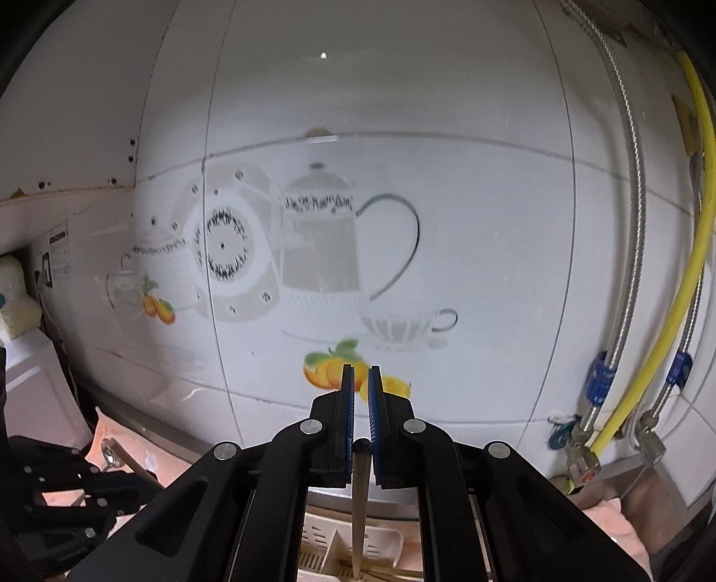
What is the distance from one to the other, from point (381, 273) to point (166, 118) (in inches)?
11.61

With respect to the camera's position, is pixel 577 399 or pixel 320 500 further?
pixel 320 500

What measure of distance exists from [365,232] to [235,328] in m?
0.155

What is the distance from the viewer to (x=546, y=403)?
21.6 cm

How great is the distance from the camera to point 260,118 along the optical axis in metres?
0.188

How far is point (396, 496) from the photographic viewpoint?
26.4 centimetres

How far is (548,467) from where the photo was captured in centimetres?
23.8

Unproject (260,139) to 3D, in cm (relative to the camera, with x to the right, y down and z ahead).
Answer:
(-8.2, -14.0, 19.4)

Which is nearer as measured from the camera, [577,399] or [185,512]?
[185,512]

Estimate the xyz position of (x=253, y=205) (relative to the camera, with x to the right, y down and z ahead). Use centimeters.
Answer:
(-8.7, -8.4, 21.2)

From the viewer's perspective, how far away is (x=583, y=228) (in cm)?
16.6

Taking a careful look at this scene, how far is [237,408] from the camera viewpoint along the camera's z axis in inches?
11.25

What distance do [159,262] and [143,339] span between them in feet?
0.413

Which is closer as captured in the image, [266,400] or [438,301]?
[438,301]

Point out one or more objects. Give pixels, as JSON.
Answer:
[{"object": "white utensil caddy", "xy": [381, 542]}]

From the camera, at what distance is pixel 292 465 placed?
0.202 feet

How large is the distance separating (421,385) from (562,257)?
6.55 inches

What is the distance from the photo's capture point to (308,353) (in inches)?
9.59
